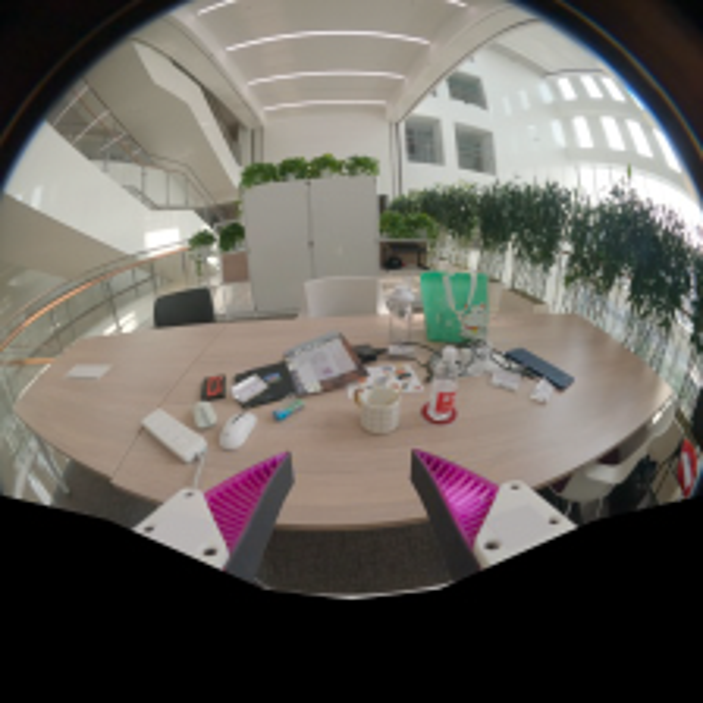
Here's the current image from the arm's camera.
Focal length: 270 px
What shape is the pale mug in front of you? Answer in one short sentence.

The mug is roughly cylindrical.

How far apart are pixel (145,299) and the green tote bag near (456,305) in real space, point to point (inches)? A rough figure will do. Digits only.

188

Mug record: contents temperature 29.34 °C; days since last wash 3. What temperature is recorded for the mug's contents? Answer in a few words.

29.34 °C

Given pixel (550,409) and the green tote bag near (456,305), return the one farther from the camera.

green tote bag near (456,305)

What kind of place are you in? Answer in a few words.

A bright, modern indoor atrium

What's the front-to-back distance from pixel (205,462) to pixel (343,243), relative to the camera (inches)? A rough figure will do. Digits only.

99

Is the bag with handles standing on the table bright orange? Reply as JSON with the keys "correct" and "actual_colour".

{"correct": false, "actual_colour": "green"}

